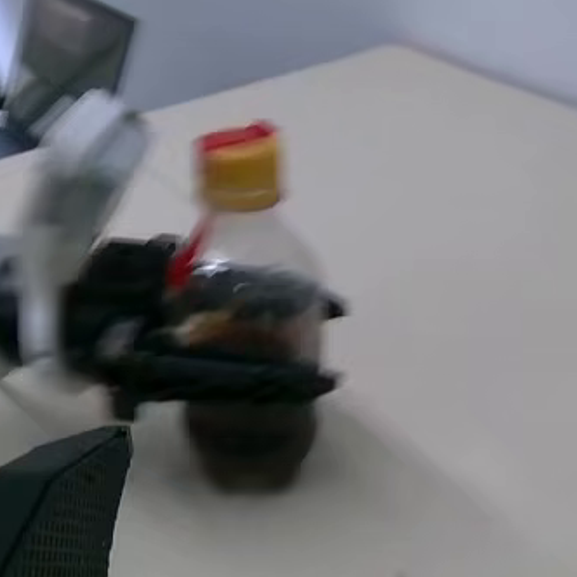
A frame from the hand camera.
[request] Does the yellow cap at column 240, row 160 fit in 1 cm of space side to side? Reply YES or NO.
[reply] NO
